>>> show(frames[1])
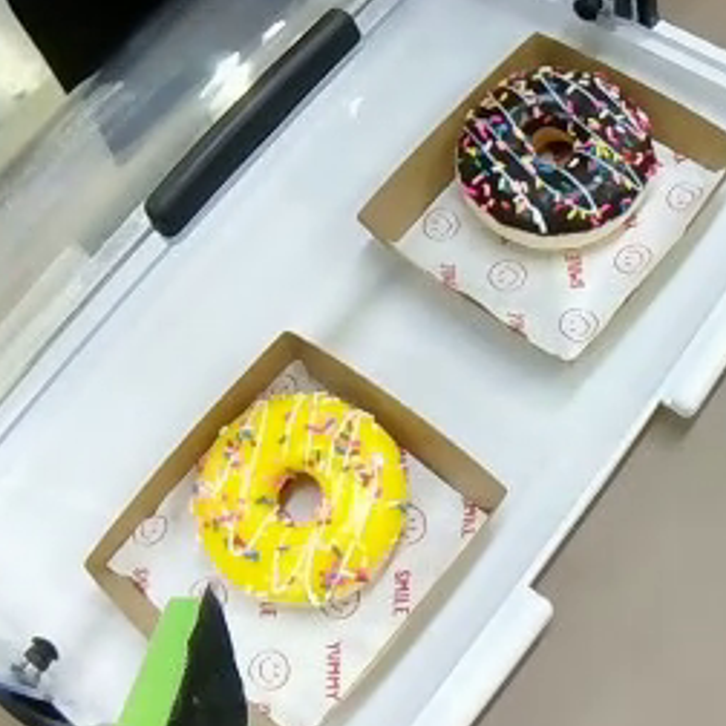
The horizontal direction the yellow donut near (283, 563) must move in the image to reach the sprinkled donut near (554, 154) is right.
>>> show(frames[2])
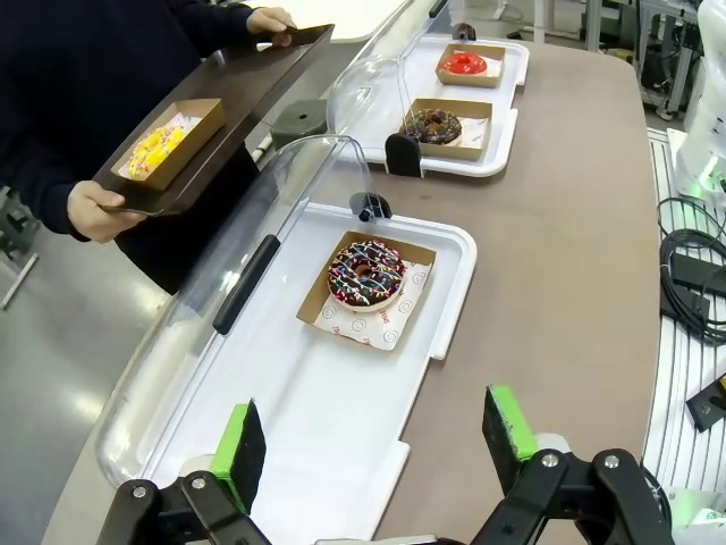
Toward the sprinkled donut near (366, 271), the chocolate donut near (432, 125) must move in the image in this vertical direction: down.
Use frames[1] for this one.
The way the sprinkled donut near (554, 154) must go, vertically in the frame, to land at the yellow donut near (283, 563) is down.
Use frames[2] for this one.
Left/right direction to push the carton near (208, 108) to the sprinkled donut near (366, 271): right.
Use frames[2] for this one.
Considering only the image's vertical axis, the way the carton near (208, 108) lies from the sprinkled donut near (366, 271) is up.
